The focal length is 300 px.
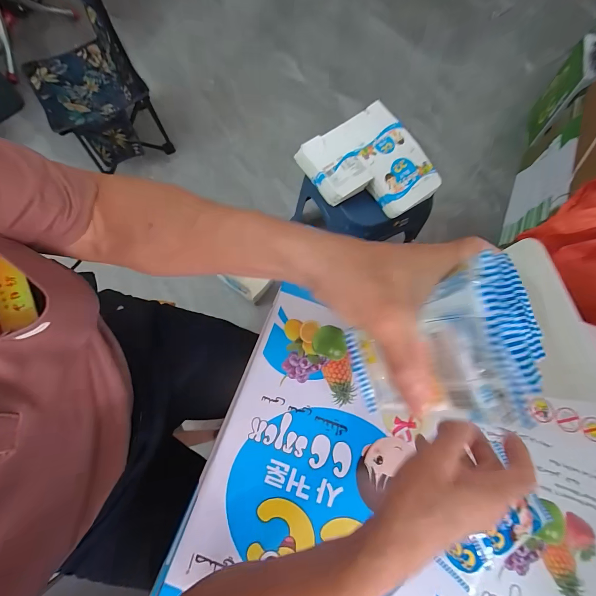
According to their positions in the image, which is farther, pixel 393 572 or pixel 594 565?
pixel 594 565

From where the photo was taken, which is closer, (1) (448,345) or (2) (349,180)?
(1) (448,345)

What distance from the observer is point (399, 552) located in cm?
21.2

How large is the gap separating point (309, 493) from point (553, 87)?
1809mm

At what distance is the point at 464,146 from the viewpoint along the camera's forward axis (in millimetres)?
1189

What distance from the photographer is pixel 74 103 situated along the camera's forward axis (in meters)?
1.022

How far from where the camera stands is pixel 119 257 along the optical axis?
0.289 m

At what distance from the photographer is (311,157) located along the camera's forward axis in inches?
28.39

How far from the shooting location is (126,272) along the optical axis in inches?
38.91

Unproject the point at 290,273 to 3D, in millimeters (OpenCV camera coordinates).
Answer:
(-5, -18, 222)

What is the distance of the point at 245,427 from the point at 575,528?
1.389 feet

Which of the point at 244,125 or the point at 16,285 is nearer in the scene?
the point at 16,285

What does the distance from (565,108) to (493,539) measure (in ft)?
4.972

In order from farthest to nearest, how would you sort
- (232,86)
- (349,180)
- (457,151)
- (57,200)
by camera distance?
(232,86), (457,151), (349,180), (57,200)

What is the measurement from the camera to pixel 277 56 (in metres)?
1.346

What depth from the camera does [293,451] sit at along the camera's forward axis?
374 mm

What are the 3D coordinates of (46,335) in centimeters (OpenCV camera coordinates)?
(-20.3, 3.0, 24.0)

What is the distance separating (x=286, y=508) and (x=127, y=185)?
0.389 meters

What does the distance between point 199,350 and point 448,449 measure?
363 mm

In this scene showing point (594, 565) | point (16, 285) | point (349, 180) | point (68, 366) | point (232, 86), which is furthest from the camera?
point (232, 86)

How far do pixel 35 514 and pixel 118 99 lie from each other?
122.4 cm

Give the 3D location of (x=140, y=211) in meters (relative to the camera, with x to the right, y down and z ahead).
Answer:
(-0.133, -0.073, 0.251)

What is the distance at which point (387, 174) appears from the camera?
2.295 ft
